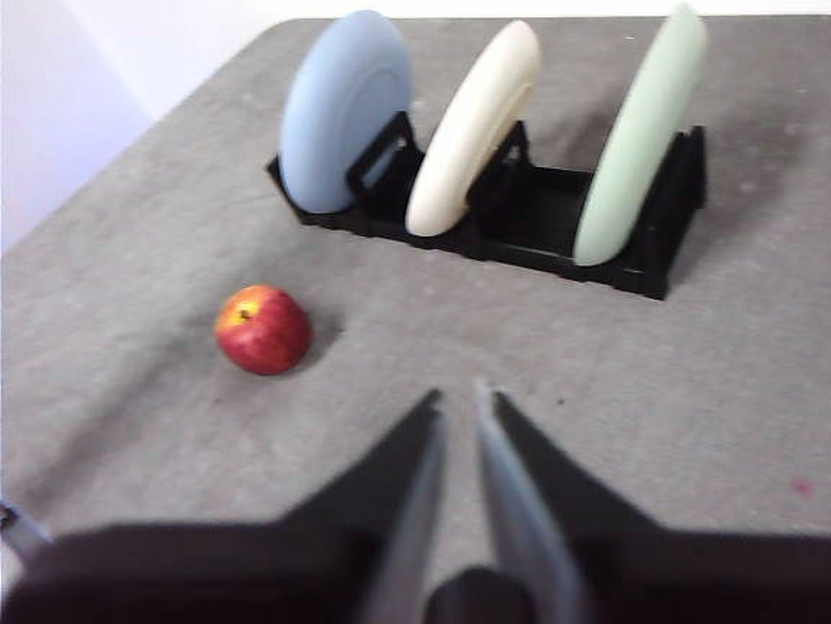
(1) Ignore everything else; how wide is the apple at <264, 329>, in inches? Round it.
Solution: Somewhere near 3 inches.
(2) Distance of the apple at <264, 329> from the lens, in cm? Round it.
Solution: 52 centimeters from the camera.
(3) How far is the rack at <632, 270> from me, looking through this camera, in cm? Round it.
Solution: Approximately 50 centimeters.
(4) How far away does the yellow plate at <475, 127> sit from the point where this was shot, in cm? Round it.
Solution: Estimated at 48 centimeters.
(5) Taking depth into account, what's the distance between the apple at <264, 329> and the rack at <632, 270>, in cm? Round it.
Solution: 29 centimeters or so.
